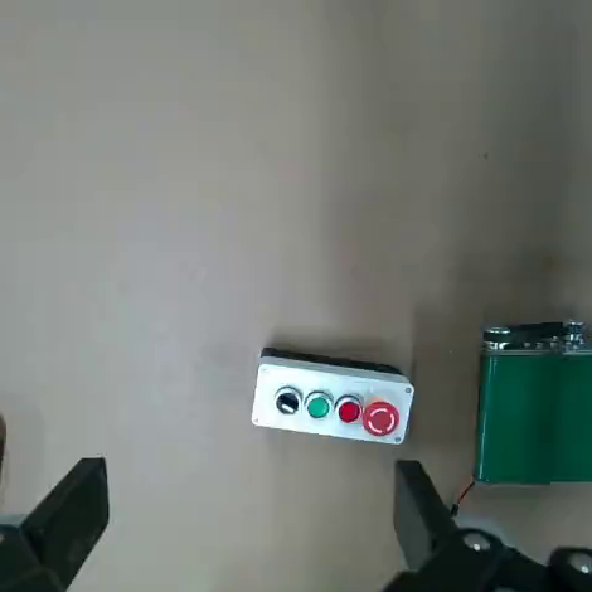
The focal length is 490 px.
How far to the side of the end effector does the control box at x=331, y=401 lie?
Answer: It comes to 2.3 in right.
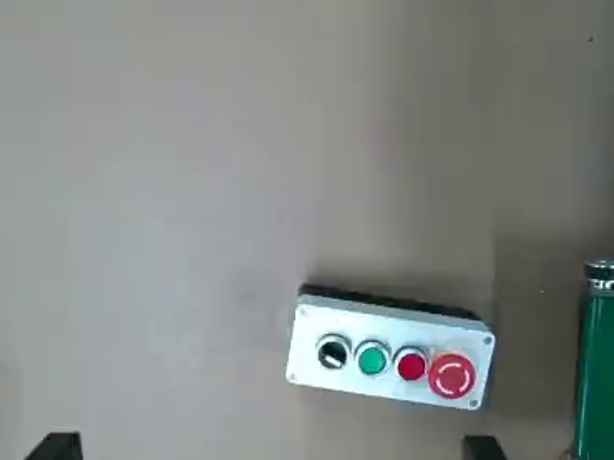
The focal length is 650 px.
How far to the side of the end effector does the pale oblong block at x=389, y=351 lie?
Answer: It comes to 2.6 in right.
